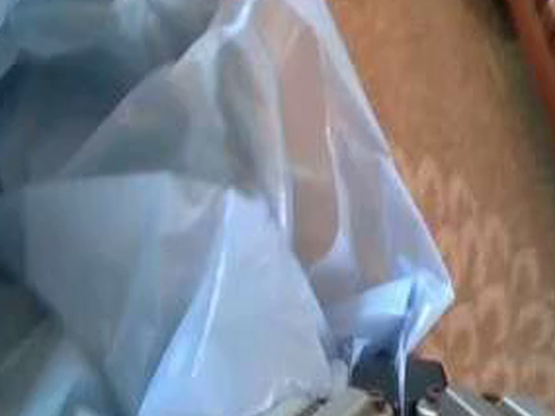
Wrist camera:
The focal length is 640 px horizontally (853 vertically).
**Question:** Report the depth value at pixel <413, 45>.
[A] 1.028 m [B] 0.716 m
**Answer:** B

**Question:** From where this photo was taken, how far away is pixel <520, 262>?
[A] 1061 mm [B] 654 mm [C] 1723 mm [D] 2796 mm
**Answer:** B

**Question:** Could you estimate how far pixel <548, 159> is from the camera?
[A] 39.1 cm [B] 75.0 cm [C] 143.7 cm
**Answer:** B

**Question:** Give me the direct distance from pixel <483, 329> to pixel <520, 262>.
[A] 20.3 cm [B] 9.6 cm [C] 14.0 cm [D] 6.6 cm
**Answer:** B

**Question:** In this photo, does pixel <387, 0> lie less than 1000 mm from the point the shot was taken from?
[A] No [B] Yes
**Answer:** B

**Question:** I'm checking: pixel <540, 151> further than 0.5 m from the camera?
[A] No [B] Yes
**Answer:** B

